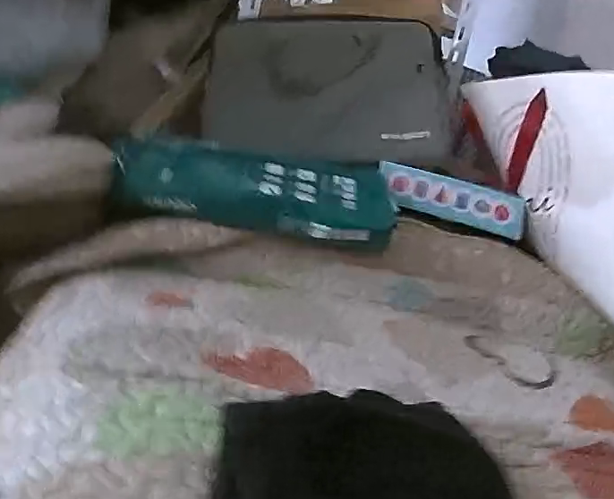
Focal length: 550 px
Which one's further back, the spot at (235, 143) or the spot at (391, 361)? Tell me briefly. The spot at (235, 143), it's more distant.
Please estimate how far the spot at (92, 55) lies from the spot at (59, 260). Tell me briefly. It comes to 42.2 cm.
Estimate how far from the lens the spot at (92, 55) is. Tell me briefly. It's roughly 78.9 cm from the lens.
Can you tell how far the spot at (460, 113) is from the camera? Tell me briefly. Looks like 80.3 cm.
